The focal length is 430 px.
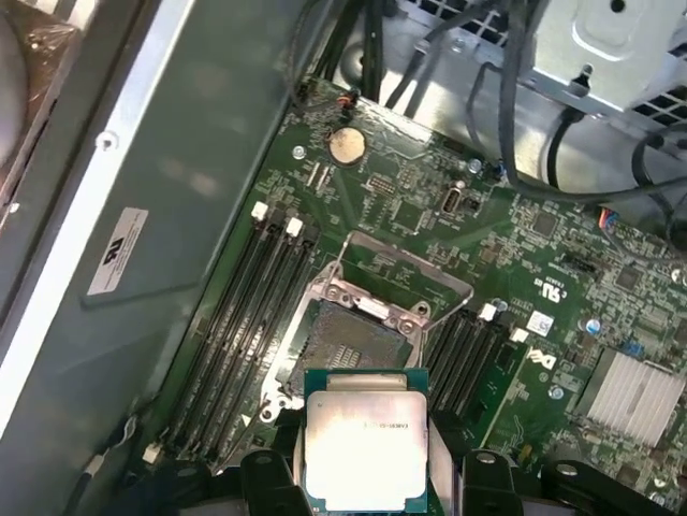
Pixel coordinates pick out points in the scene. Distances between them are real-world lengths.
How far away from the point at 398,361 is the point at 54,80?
271 millimetres

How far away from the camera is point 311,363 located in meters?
0.25

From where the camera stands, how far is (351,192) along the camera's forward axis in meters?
0.25

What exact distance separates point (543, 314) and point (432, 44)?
0.17 m

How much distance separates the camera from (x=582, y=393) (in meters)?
0.25

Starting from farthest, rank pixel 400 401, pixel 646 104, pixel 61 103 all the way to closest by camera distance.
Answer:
pixel 646 104
pixel 400 401
pixel 61 103

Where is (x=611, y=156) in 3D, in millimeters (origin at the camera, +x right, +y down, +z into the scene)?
(166, -66, 260)

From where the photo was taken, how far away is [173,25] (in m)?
0.10

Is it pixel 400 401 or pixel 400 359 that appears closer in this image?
pixel 400 401

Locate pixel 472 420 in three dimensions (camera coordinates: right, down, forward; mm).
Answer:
(72, 87, 235)

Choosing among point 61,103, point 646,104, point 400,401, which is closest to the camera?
point 61,103

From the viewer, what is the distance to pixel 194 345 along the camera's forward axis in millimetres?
248

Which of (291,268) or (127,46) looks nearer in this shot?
(127,46)

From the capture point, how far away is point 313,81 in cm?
24.4

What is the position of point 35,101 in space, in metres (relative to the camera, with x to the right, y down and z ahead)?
(-0.190, -0.100, 0.259)

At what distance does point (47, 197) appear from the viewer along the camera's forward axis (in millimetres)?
96

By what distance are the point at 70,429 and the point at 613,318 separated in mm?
280

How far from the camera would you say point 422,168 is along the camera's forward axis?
0.807 feet

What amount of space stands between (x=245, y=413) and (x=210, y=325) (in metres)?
0.06

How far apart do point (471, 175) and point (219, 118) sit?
14.9cm

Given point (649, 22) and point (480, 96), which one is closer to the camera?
point (649, 22)

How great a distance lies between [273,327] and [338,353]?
4.1 centimetres

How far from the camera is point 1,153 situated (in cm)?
25.5
